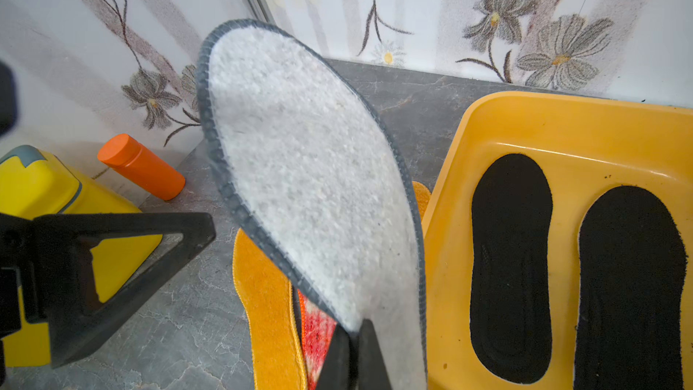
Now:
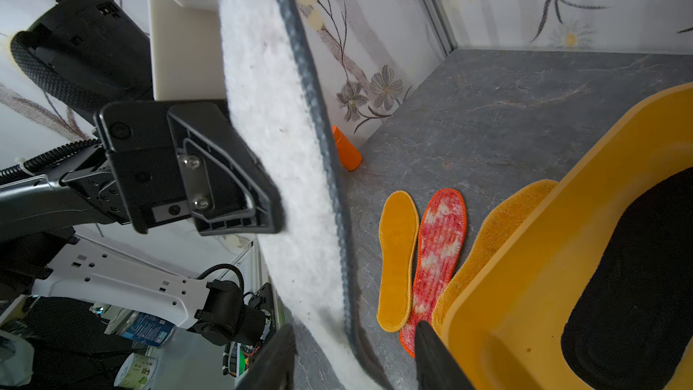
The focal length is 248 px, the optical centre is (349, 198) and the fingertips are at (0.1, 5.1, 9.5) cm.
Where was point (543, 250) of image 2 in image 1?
[433, 253]
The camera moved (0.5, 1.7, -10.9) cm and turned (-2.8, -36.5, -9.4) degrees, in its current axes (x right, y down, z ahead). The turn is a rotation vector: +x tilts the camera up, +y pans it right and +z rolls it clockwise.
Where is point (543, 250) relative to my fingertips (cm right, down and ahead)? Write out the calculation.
Same point in image 1: (433, 253)
Lens distortion: small
Without the rotation = (433, 253) rotated by (2.8, 36.5, 9.4) degrees = (679, 309)
Parallax in x = 679 - 543 = 136 px
Pixels from centre = 679 - 349 = 330 px
Depth = (focal length * move right - pixels from centre * move ahead) / parallax = (248 * 0.5 - 330 * (-10.9)) / 136 = (124 - (-3597)) / 136 = 3721 / 136 = 27.4 cm
Right of the camera ~ 21.3 cm
Down from the camera ~ 5.4 cm
Offset = (right, down, depth) - fingertips = (21.3, 5.4, 27.4) - (0.1, 5.1, 9.5) = (21.2, 0.3, 17.9) cm
Would the fingertips close on that exact spot? no
